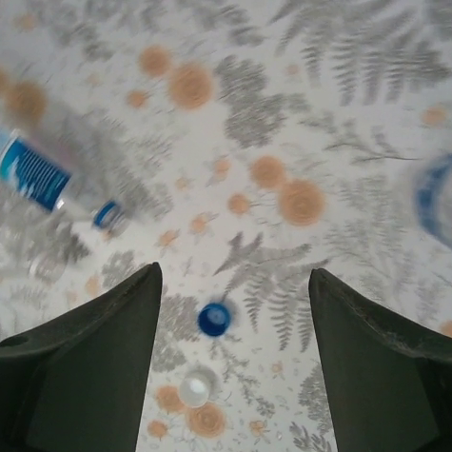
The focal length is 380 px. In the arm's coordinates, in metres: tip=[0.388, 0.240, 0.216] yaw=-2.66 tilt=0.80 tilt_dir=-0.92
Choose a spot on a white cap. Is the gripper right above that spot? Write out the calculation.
White cap: pixel (195, 385)
Where the gripper would land: (274, 230)
Gap right in the image ~ -0.075 m
Gap up in the image ~ -0.156 m
Image right, in the arm's axes = (cos(yaw), sin(yaw)) = (cos(-2.66), sin(-2.66)) = (-0.886, -0.463)
Image up, in the arm's axes = (-sin(yaw), cos(yaw)) = (0.463, -0.886)
Move = gap right * image right + gap up * image up = -0.075 * (-0.886, -0.463) + (-0.156) * (0.463, -0.886) = (-0.006, 0.173) m
New position = tip + move = (0.388, 0.240) + (-0.006, 0.173) = (0.382, 0.413) m
Length of the move = sqrt((-0.006)**2 + 0.173**2) = 0.173 m
Lined up (within 0.02 m)? 0.173 >= 0.02, so no
